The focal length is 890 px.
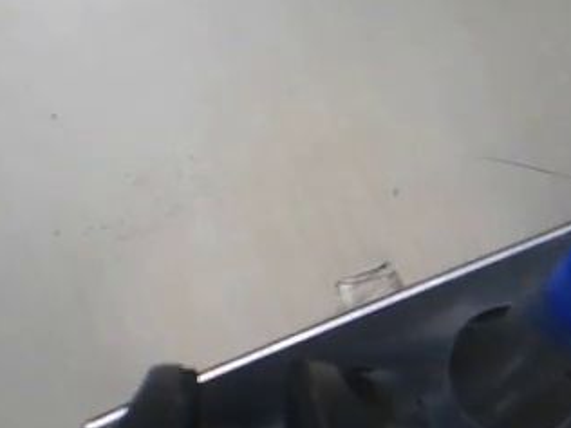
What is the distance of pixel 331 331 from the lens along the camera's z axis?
139 mm

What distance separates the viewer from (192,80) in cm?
24.6

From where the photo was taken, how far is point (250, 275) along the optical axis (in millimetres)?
233

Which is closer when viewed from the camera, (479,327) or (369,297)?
(479,327)

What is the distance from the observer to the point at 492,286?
5.55 inches

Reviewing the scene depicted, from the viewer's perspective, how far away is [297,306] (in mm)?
231

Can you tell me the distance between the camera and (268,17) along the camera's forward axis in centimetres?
25.0

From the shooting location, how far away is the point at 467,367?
0.456 feet

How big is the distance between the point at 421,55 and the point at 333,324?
0.418 feet

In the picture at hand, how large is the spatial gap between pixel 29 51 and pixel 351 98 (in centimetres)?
9.1

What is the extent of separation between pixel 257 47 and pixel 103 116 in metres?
0.047

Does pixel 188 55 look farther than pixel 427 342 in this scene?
Yes

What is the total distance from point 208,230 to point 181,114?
0.034 metres

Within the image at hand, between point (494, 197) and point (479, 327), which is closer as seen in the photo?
point (479, 327)

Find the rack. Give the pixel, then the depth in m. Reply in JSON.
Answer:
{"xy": [405, 322], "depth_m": 0.140}

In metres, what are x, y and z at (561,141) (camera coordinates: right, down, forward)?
(0.073, -0.019, 0.242)

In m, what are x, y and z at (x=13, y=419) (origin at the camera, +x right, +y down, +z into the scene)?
(-0.068, 0.052, 0.224)

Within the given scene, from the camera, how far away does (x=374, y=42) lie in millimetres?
248
